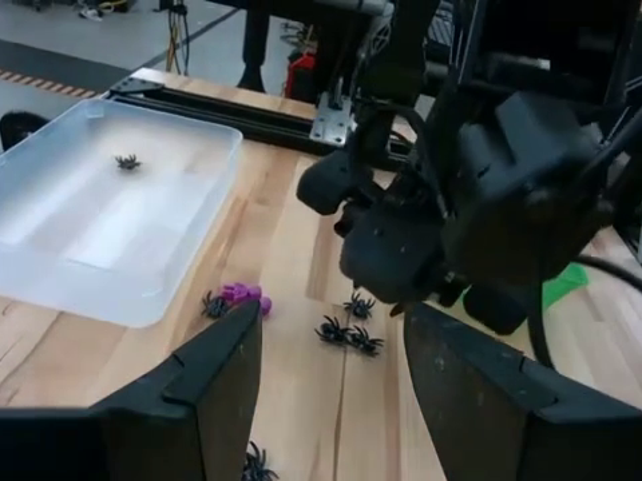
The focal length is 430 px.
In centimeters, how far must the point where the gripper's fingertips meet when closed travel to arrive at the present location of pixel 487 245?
12.5

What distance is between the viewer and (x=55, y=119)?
16.51 inches

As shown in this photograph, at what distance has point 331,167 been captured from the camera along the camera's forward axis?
339mm

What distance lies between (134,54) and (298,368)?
332.2 centimetres

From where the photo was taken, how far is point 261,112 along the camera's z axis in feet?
2.11

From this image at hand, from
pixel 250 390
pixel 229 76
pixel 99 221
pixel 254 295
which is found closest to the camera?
pixel 250 390

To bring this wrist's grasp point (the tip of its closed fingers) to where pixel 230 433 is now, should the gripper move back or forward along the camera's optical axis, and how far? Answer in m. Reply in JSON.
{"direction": "back", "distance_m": 0.036}

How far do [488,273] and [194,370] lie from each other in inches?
7.33

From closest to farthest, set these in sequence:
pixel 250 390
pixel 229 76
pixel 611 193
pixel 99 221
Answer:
pixel 250 390 → pixel 99 221 → pixel 611 193 → pixel 229 76

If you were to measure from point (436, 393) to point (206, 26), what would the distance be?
4.09m

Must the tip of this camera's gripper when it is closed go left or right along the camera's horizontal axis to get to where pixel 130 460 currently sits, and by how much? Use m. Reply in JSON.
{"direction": "left", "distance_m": 0.021}

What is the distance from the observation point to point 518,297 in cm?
28.0

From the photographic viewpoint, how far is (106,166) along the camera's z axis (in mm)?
486

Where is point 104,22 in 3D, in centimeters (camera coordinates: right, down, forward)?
(-176.5, -178.6, 342.0)

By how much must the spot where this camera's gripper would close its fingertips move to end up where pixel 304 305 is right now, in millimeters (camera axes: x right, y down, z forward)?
(-19, 38, 277)

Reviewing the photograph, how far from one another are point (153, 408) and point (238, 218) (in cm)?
41.7

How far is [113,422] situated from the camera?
0.115 feet

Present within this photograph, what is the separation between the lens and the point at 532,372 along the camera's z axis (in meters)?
0.07

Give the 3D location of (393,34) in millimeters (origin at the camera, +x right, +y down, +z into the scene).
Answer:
(82, -234, 497)

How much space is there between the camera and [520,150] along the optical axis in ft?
0.63

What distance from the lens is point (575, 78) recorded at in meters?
0.22

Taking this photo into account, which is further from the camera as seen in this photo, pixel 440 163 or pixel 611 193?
pixel 611 193

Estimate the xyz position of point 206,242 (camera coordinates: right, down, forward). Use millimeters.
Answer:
(-114, 2, 426)

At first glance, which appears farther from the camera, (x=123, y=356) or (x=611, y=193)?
(x=611, y=193)

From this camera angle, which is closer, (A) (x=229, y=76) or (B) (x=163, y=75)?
(B) (x=163, y=75)

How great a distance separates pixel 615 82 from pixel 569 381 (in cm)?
21.1

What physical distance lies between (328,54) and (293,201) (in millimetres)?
451
